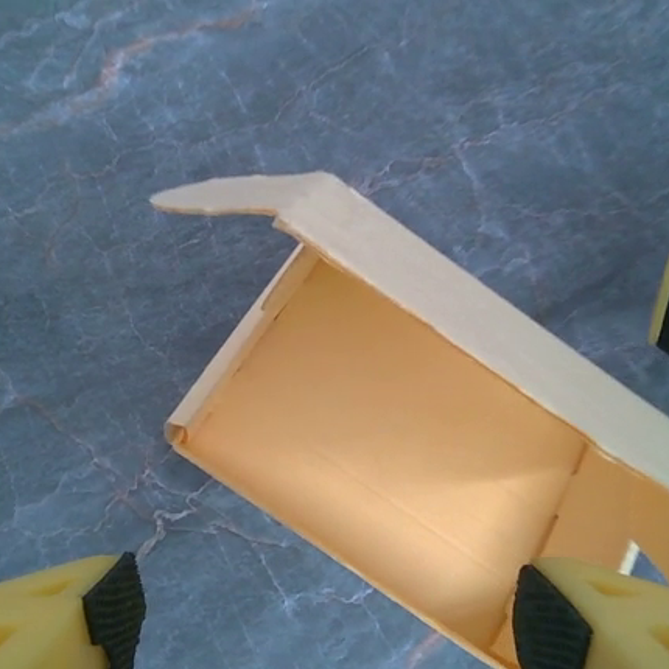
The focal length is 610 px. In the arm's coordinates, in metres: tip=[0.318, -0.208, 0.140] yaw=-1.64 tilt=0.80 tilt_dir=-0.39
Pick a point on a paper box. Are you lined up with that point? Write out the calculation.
Paper box: at (406, 451)
Spot straight below the gripper: (220, 563)
Offset right in the picture ≈ 0.070 m
Offset up in the picture ≈ 0.041 m
Picture right, in the arm's axes = (cos(yaw), sin(yaw)) = (cos(-1.64), sin(-1.64)) = (-0.069, -0.998)
Picture up, in the arm's axes = (-sin(yaw), cos(yaw)) = (0.998, -0.069)
Move = offset right × picture right + offset up × picture up = 0.070 × (-0.069, -0.998) + 0.041 × (0.998, -0.069) = (0.036, -0.073) m
Goal = tip + move = (0.318, -0.208) + (0.036, -0.073) = (0.354, -0.281) m
Distance to move = √(0.036² + (-0.073)²) = 0.081 m
Lined up (within 0.02 m)? 0.081 ≥ 0.02, so no
